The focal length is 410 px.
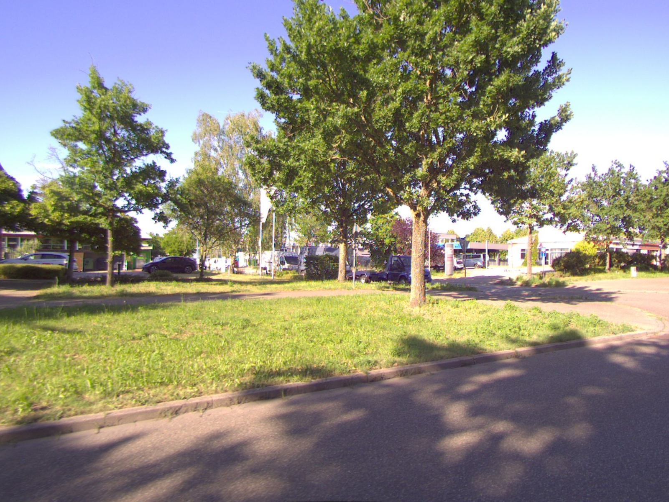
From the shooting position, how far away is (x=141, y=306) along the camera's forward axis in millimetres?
10822

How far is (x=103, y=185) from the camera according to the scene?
1474cm

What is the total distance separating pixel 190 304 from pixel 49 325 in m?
3.44

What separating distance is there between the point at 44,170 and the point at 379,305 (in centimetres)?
1308

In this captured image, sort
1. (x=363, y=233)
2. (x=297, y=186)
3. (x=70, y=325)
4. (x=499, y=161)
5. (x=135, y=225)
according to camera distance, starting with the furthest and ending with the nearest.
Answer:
(x=363, y=233), (x=135, y=225), (x=297, y=186), (x=499, y=161), (x=70, y=325)

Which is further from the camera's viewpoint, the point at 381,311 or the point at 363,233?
the point at 363,233

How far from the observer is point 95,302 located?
11.1m

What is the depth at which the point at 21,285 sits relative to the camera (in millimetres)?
15197

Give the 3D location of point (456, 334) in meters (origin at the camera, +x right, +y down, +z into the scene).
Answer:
(2.33, 1.53, 7.82)

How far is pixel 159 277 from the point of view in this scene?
2073 centimetres

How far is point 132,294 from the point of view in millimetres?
13891

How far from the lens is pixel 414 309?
449 inches

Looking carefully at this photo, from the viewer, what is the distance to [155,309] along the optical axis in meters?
10.5

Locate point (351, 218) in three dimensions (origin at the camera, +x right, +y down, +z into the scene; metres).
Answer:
(0.86, -1.64, 21.31)

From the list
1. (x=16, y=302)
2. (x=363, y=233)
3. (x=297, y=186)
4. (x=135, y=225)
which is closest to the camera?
(x=16, y=302)

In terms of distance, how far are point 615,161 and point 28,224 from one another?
39.5 meters

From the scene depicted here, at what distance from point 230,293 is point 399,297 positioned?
5887mm

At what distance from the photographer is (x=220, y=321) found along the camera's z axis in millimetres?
8970

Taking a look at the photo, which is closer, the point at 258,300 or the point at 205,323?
the point at 205,323

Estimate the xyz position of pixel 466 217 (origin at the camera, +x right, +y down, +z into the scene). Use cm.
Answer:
(482, -118, 1505)

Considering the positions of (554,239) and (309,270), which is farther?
(554,239)

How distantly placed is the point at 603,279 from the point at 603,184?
34.7ft

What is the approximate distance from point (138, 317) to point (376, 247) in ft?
142
